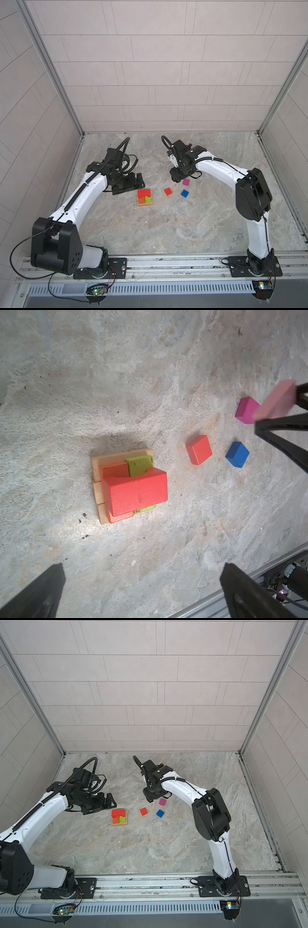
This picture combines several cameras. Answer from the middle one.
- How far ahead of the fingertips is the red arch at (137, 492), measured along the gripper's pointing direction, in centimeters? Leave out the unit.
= 7.8
